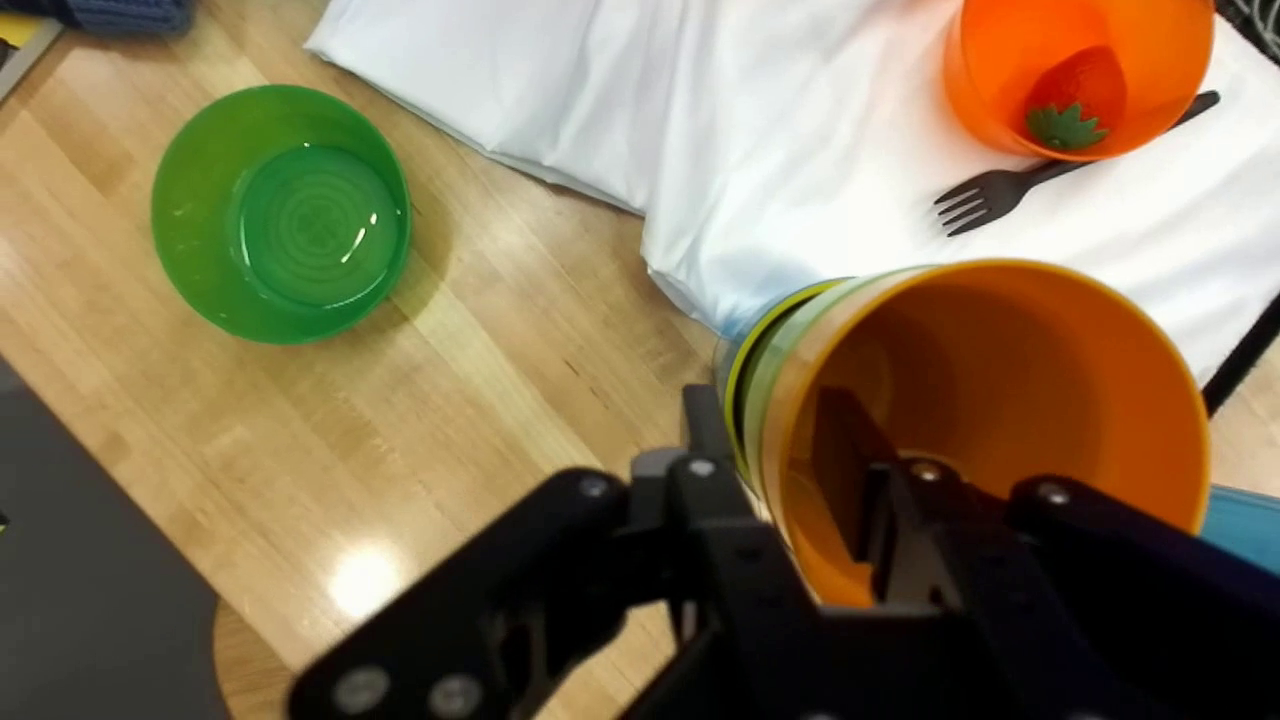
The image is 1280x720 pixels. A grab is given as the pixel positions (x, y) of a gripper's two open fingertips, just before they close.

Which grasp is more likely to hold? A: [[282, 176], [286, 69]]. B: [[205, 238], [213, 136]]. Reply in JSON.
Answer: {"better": "A", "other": "finger_hits_object"}

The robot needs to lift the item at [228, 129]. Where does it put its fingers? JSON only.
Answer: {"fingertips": [[323, 152], [339, 83]]}

